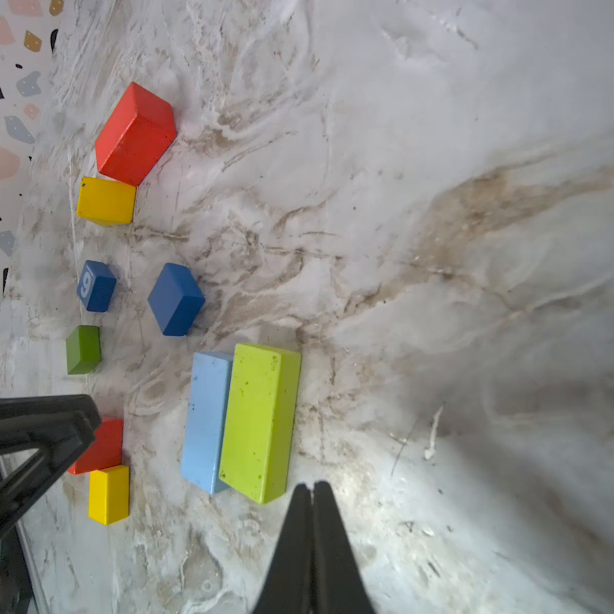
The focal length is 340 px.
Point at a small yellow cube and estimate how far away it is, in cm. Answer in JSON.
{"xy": [106, 201], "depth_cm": 27.3}
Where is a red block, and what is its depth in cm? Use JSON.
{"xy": [137, 135], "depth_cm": 23.6}
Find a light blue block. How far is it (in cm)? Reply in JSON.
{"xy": [212, 365], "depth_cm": 17.2}
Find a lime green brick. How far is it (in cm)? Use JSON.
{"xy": [263, 391], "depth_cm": 15.0}
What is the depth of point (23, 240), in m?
0.471
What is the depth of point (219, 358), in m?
0.170
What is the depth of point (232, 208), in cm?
19.9
